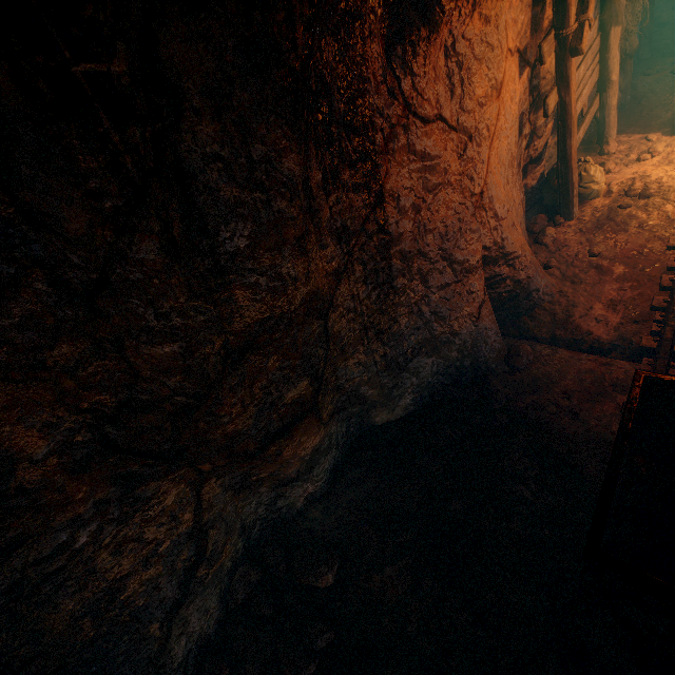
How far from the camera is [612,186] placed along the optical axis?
6.41m

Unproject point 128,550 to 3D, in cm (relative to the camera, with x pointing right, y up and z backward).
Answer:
(-147, -149, -237)

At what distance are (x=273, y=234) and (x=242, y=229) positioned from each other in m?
0.22

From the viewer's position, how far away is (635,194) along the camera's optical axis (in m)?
5.92

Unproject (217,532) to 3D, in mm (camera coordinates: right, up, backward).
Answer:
(-1043, -1696, -2941)

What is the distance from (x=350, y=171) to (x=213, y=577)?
3.73 metres

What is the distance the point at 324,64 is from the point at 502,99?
119 inches

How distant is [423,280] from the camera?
415 cm

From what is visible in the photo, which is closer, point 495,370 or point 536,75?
point 495,370

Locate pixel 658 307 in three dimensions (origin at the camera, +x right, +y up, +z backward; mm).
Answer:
(4345, 407, -4566)

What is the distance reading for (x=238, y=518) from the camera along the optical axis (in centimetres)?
322

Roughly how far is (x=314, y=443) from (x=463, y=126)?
155 inches

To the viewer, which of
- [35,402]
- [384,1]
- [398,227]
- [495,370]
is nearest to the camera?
[35,402]

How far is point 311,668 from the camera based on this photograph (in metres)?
2.61

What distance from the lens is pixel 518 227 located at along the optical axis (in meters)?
5.41

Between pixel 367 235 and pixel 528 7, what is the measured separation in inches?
164

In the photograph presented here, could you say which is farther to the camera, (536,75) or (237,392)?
(536,75)

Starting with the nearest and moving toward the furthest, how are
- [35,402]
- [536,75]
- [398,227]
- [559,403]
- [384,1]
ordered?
[35,402], [384,1], [398,227], [559,403], [536,75]

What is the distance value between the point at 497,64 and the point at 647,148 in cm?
518

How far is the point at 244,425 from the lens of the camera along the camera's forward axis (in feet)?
8.27

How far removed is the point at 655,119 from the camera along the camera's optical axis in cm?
705

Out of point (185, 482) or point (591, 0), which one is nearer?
point (185, 482)

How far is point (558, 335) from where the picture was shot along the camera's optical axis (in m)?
5.13
